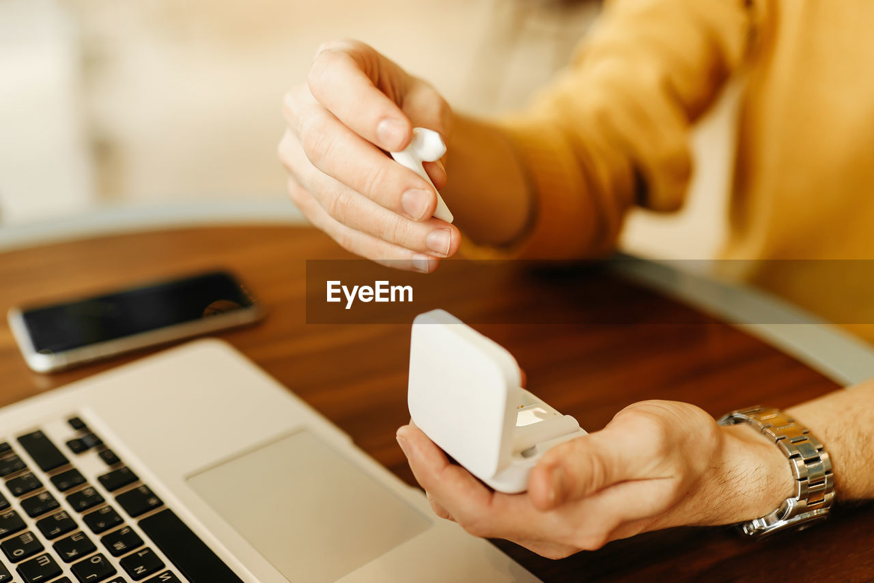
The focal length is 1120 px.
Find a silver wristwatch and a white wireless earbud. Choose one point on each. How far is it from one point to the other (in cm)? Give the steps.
Silver wristwatch: pixel (801, 469), depth ~ 48.8 cm
White wireless earbud: pixel (425, 153), depth ~ 44.6 cm
Difference in the image plane ~ 21.1 cm
Depth difference = 48.8 - 44.6 = 4.2 cm
Distance = sqrt(difference in the image plane**2 + depth difference**2) = sqrt(21.1**2 + 4.2**2) = 21.5 cm
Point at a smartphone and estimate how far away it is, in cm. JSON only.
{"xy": [130, 318], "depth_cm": 65.9}
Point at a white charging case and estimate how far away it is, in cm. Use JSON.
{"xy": [479, 402], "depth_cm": 38.8}
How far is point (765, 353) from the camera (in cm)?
63.6
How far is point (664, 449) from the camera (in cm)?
42.0
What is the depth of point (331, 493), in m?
0.503
